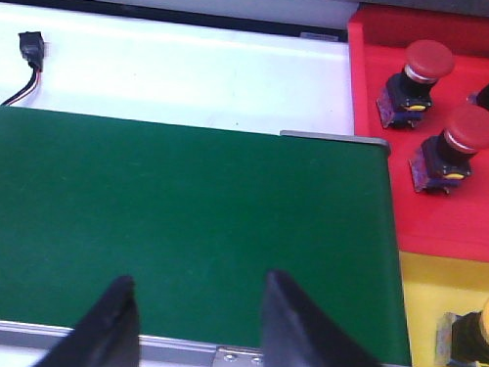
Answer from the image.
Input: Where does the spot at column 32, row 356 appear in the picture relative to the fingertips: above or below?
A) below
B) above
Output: A
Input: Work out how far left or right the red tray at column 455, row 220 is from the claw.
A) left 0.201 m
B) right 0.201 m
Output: B
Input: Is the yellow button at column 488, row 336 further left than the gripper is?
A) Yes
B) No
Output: B
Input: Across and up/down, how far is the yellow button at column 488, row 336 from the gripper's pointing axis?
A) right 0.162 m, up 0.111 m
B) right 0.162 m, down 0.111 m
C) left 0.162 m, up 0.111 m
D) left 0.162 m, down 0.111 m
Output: B
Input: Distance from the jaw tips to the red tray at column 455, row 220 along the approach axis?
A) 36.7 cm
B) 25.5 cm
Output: B
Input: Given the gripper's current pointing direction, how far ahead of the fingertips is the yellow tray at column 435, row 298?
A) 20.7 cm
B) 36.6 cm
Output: A
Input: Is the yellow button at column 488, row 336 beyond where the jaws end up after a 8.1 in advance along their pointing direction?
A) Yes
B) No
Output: B
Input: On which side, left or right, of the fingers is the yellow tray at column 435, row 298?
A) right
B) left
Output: A
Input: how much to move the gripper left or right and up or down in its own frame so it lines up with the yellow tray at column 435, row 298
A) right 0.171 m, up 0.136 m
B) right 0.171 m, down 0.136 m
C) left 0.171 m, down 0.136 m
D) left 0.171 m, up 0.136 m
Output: B
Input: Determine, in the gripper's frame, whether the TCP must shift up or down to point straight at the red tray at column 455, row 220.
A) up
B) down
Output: B
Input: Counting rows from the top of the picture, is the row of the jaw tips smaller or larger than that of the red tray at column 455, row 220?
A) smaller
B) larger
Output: B
